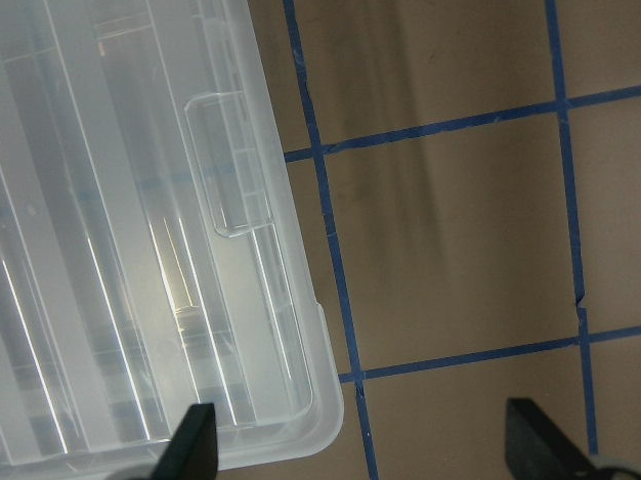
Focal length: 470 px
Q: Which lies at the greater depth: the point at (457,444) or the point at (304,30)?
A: The point at (457,444)
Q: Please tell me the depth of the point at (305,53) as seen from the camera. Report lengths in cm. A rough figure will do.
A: 45 centimetres
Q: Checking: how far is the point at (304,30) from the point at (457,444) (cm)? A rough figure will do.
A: 46 centimetres
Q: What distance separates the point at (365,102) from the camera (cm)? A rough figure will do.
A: 46 centimetres
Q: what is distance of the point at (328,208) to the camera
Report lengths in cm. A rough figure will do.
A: 47 centimetres
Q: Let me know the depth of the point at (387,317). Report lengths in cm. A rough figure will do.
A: 49 centimetres
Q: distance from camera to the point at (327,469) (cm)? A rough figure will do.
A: 52 centimetres
